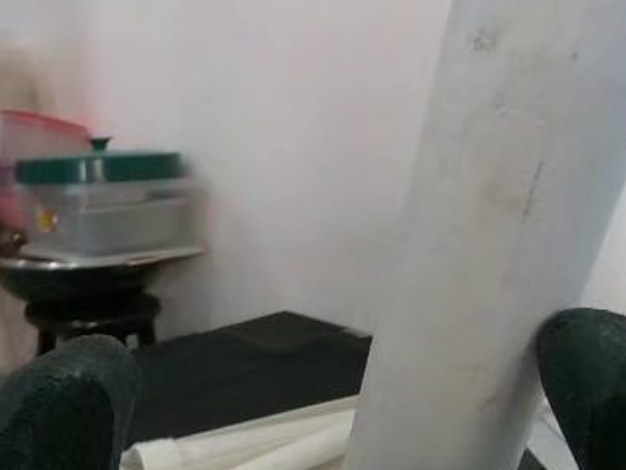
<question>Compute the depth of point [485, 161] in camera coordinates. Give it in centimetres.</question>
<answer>9.3 centimetres</answer>
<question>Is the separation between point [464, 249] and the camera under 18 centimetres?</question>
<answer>yes</answer>
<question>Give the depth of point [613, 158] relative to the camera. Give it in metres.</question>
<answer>0.094 metres</answer>
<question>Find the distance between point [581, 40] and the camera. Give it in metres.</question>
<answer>0.087 metres</answer>
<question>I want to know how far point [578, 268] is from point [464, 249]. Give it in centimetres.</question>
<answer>1.8 centimetres</answer>
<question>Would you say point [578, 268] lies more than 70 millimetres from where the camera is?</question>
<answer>yes</answer>
